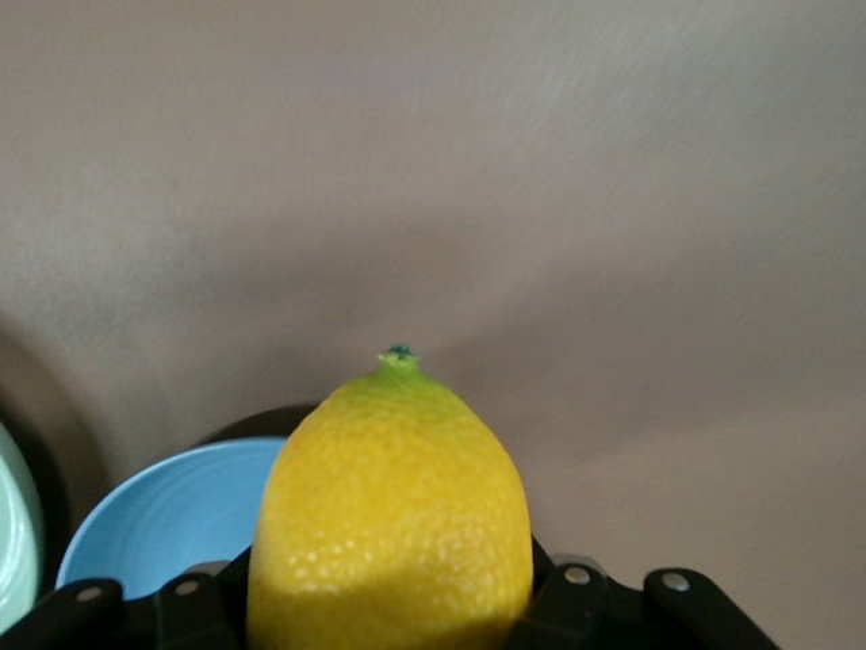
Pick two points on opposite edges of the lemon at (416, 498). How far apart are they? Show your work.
True size ≈ 5.5 cm
Edge pixels: (263, 498), (525, 498)
Size in pixels = 525 − 263 = 262 px
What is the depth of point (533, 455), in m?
0.234
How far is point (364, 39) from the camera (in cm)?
19.0
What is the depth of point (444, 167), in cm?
20.2
